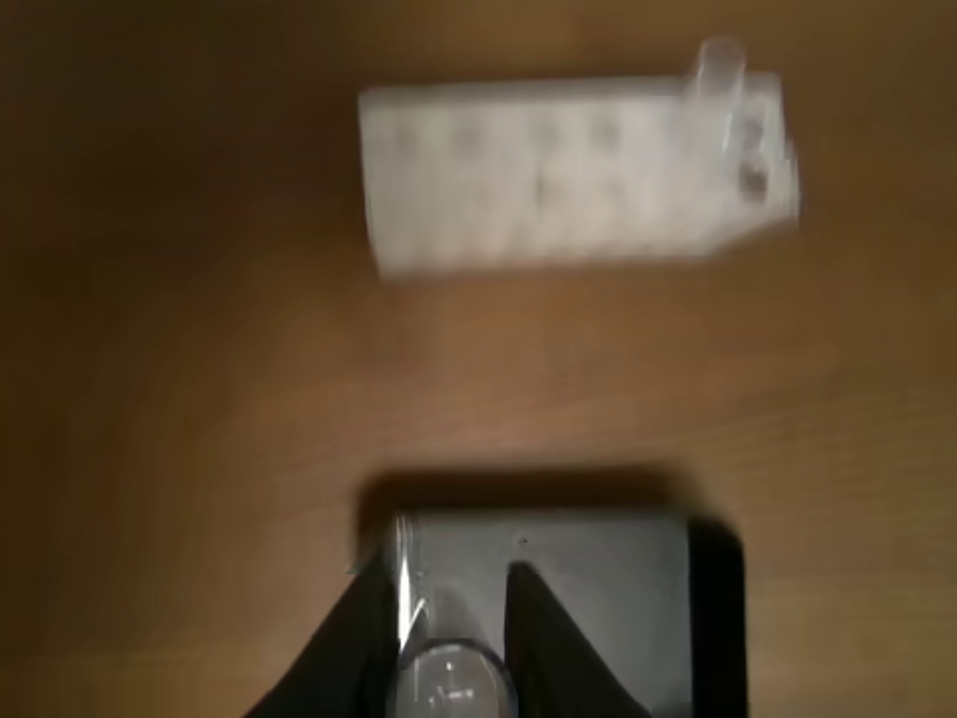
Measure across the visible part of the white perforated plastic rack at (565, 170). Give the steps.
Physical span ≈ 17.9 cm
Edge pixels: (368, 197), (784, 136)
Span in pixels = sqrt((784 - 368)^2 + (197 - 136)^2) = 420 px
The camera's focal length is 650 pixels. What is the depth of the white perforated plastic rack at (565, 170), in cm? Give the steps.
Distance = focal length * physical span / span in pixels = 650 * 17.9 / 420 = 27.7 cm
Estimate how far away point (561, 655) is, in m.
0.065
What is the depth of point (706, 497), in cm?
35.1
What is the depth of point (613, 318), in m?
0.353
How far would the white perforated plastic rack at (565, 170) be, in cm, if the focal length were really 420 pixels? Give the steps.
Distance = focal length * physical span / span in pixels = 420 * 17.9 / 420 = 17.9 cm
